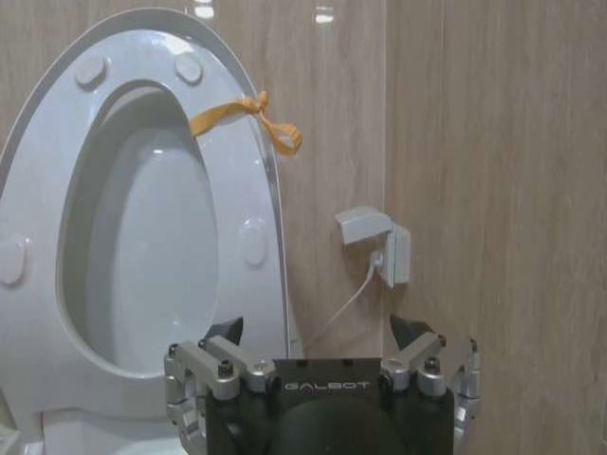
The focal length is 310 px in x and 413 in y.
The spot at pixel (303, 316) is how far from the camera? 66.2 cm
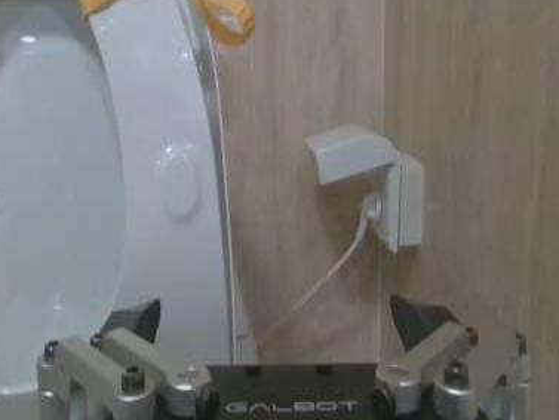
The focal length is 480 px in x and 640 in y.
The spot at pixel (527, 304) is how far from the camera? 46.4 cm
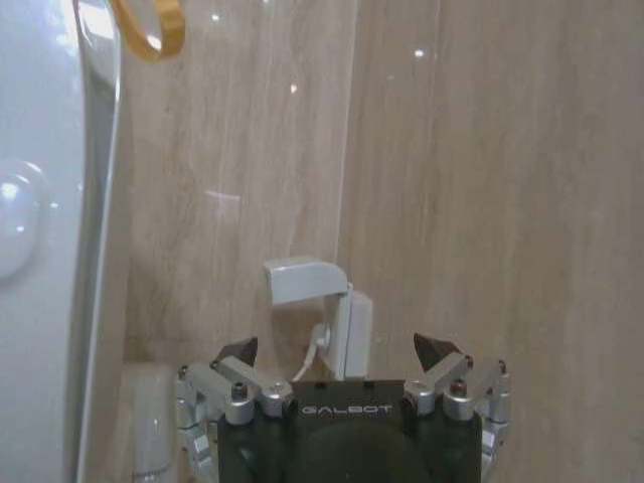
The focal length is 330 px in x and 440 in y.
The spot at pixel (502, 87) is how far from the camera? 27.9 cm
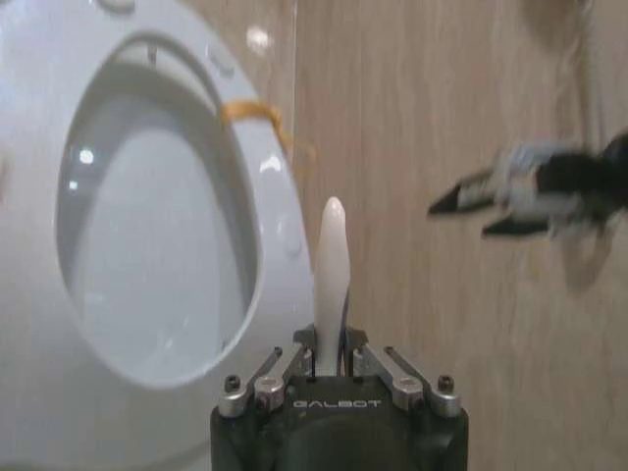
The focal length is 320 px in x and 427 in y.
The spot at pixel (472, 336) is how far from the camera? 53.0 cm
